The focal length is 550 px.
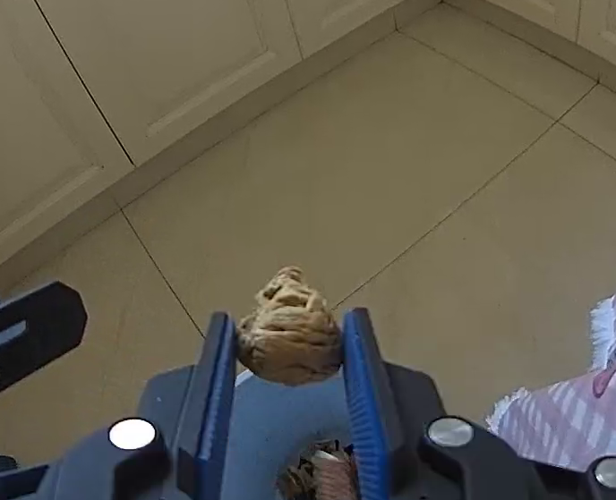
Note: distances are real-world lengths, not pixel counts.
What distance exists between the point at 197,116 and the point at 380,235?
17.60 inches

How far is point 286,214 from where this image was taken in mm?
1027

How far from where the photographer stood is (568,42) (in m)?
1.038

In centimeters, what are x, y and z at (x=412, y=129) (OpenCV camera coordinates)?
(21.1, -24.0, 108.0)

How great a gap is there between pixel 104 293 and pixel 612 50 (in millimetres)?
1124

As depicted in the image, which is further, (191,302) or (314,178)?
(314,178)

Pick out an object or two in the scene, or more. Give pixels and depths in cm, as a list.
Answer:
- brown wad (287,347): 12.1 cm

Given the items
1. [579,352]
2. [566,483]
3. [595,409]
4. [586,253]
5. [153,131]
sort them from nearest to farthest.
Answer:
[566,483] → [595,409] → [579,352] → [586,253] → [153,131]

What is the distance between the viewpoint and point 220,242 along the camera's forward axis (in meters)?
1.022

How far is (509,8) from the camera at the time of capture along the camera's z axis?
1117 millimetres

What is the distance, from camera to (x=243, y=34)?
3.351ft

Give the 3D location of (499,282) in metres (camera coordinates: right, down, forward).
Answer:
(0.311, 0.057, 0.864)

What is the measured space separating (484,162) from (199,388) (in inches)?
38.95

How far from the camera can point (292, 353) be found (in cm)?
12.1

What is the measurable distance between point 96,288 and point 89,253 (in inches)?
3.58

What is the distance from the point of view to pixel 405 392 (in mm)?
99

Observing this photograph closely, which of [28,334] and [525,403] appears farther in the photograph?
[525,403]

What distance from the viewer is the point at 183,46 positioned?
0.960m
